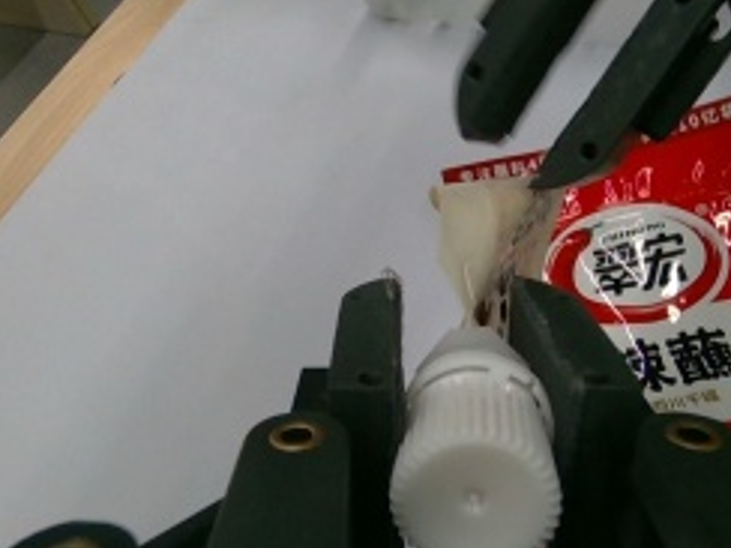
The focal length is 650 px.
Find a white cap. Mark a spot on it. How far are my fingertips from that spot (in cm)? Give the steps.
Where the fingertips would meet: at (442, 339), depth ≈ 11.4 cm
White cap: at (477, 498), depth ≈ 7.4 cm
Forward = object depth − fingertip depth = 7.4 − 11.4 = -4.0 cm
Right of the fingertips ≈ 0.1 cm
Down from the fingertips ≈ 1.6 cm
Straight-line distance = √(forward² + right² + down²) = √((-4.0)² + 0.1² + 1.6²) = 4.3 cm
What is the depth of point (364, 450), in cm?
7.9
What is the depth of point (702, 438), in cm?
7.2
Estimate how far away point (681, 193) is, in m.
0.313
